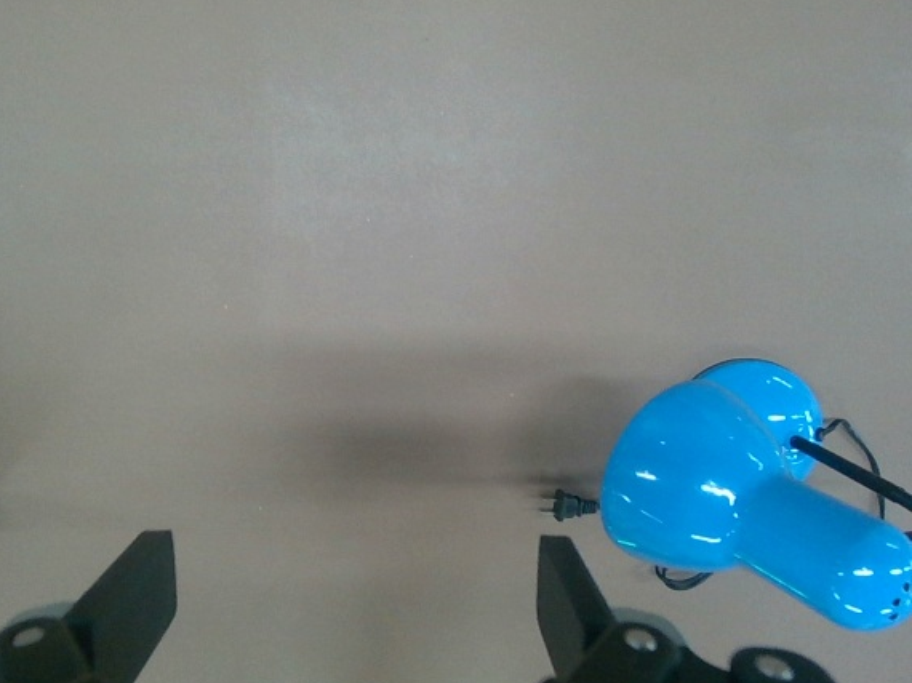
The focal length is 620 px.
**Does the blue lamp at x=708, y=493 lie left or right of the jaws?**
right

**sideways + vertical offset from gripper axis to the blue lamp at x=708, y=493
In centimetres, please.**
right by 17.4 centimetres, down by 4.9 centimetres

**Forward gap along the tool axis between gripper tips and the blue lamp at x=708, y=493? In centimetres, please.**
15.7 centimetres

